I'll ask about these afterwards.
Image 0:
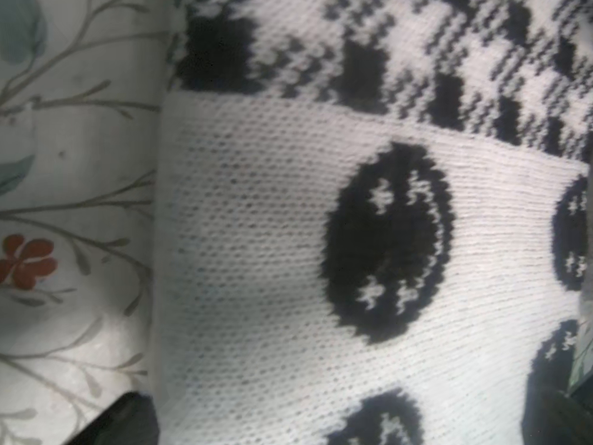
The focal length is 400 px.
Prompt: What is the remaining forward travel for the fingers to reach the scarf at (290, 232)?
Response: Approximately 3cm

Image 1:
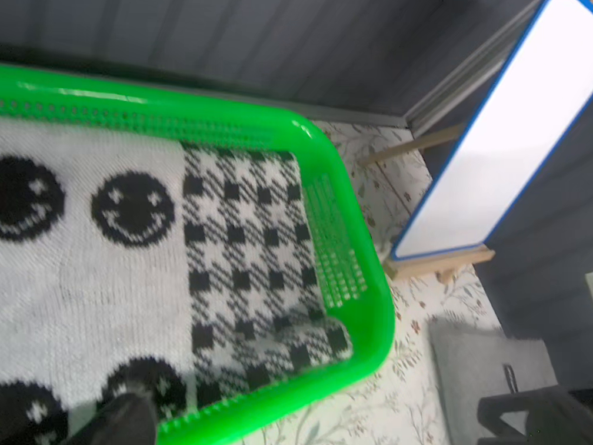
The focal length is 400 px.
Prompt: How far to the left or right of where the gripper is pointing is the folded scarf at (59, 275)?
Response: Left: 19cm

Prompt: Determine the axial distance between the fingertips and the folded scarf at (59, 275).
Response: Approximately 16cm

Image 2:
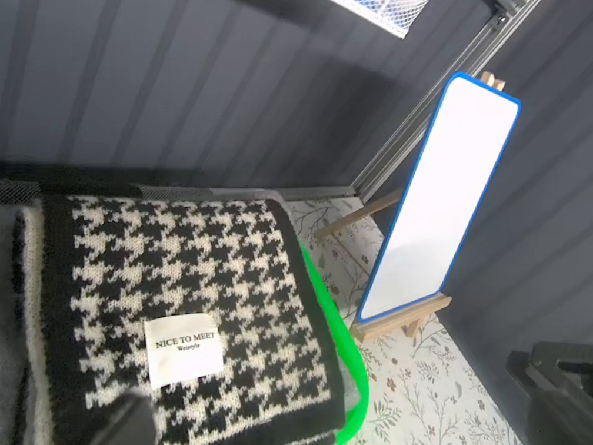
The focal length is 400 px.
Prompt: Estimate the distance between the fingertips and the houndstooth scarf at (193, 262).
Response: Approximately 23cm

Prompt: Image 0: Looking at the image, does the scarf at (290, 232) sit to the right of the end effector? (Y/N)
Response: N

